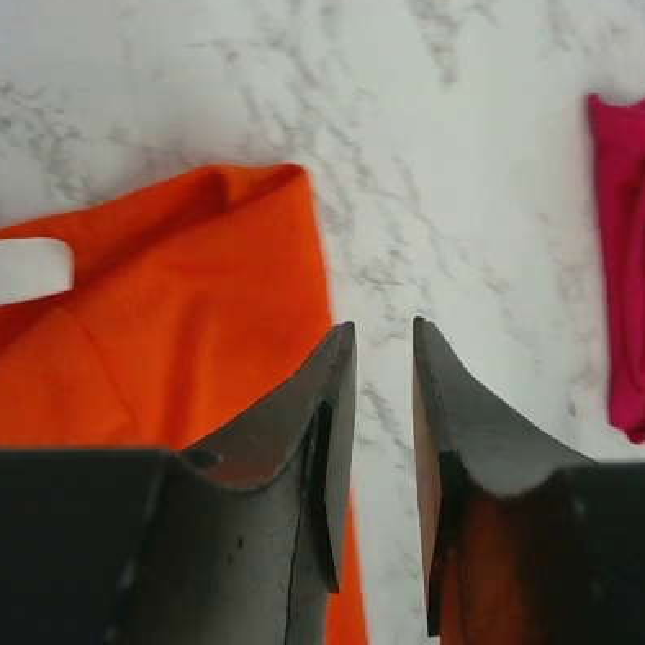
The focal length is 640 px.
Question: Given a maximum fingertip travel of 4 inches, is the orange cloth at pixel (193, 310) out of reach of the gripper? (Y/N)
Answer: N

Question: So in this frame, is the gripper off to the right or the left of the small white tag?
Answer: right

